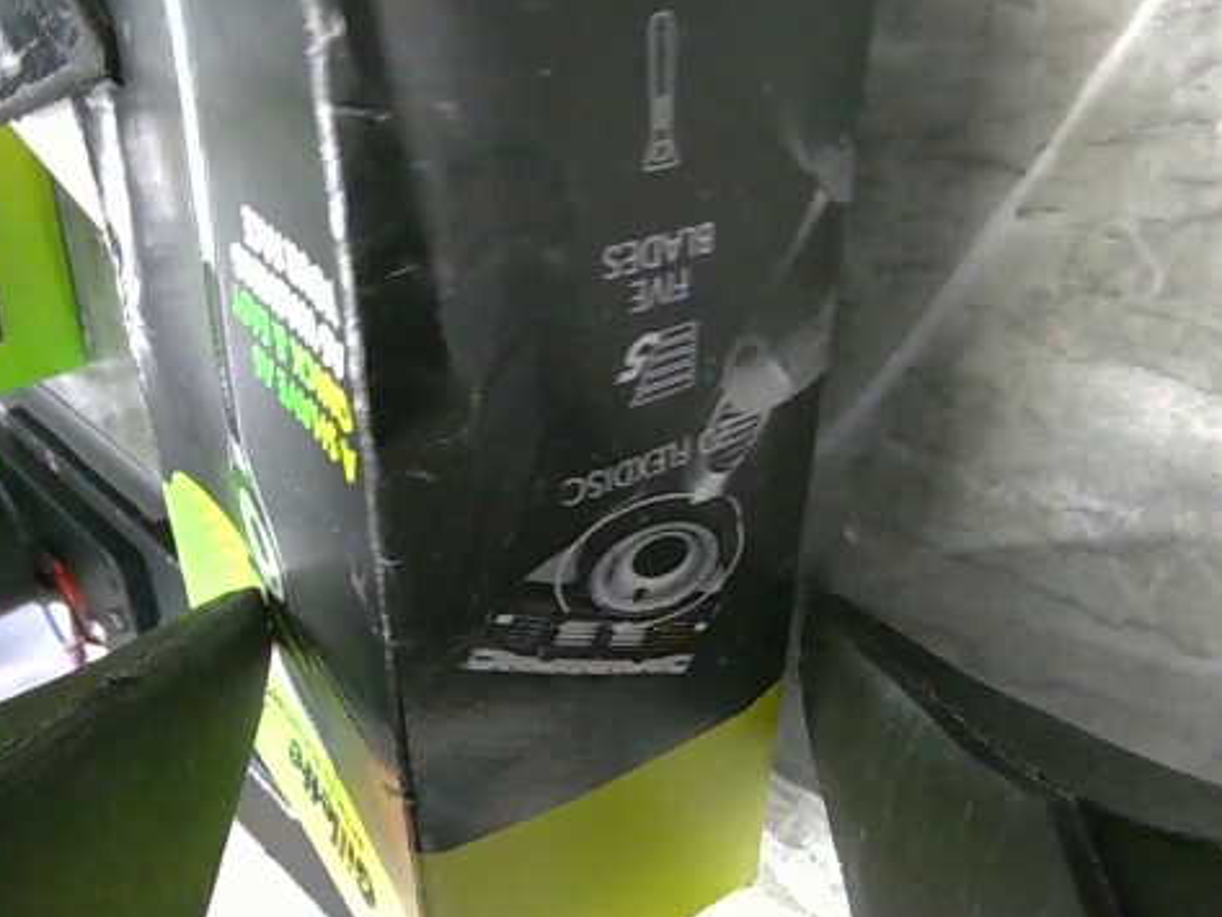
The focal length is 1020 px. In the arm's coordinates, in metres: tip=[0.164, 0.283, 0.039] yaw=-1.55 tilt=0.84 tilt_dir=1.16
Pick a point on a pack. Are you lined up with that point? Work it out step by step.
Pack: pixel (551, 386)
Spot straight below the gripper: (534, 611)
Gap right in the picture ≈ 0.026 m
Gap up in the picture ≈ 0.053 m
Picture right, in the arm's axes = (cos(yaw), sin(yaw)) = (cos(-1.55), sin(-1.55)) = (0.021, -1.000)
Picture up, in the arm's axes = (-sin(yaw), cos(yaw)) = (1.000, 0.021)
Move = gap right × picture right + gap up × picture up = 0.026 × (0.021, -1.000) + 0.053 × (1.000, 0.021) = (0.054, -0.025) m
Target = tip + move = (0.164, 0.283) + (0.054, -0.025) = (0.218, 0.258) m
Distance to move = √(0.054² + (-0.025)²) = 0.060 m
Lined up (within 0.02 m)? 0.060 ≥ 0.02, so no
